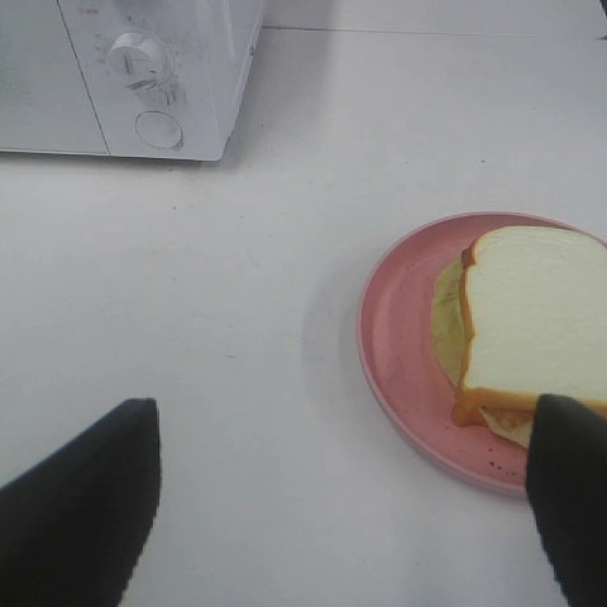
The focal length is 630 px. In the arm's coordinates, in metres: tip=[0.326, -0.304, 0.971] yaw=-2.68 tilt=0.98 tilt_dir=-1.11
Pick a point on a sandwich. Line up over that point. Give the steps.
Sandwich: at (554, 323)
Going straight down, the gripper lands: below the picture
Gap right in the picture ≈ 0.133 m
Gap up in the picture ≈ 0.153 m
Picture right, in the arm's axes = (cos(yaw), sin(yaw)) = (cos(-2.68), sin(-2.68)) = (-0.895, -0.445)
Picture up, in the arm's axes = (-sin(yaw), cos(yaw)) = (0.445, -0.895)
Move = gap right * picture right + gap up * picture up = 0.133 * (-0.895, -0.445) + 0.153 * (0.445, -0.895) = (-0.051, -0.196) m
New position = tip + move = (0.326, -0.304) + (-0.051, -0.196) = (0.275, -0.500) m
Distance to move = sqrt((-0.051)^2 + (-0.196)^2) = 0.203 m
Lined up to begin with (within 0.02 m)? 0.203 >= 0.02, so no
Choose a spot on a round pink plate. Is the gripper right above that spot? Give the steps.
Round pink plate: at (390, 348)
Going straight down, the gripper lands: below the picture
Gap right in the picture ≈ 0.040 m
Gap up in the picture ≈ 0.161 m
Picture right, in the arm's axes = (cos(yaw), sin(yaw)) = (cos(-2.68), sin(-2.68)) = (-0.895, -0.445)
Picture up, in the arm's axes = (-sin(yaw), cos(yaw)) = (0.445, -0.895)
Move = gap right * picture right + gap up * picture up = 0.040 * (-0.895, -0.445) + 0.161 * (0.445, -0.895) = (0.036, -0.162) m
New position = tip + move = (0.326, -0.304) + (0.036, -0.162) = (0.362, -0.466) m
Distance to move = sqrt(0.036^2 + (-0.162)^2) = 0.166 m
Lined up (within 0.02 m)? 0.166 >= 0.02, so no
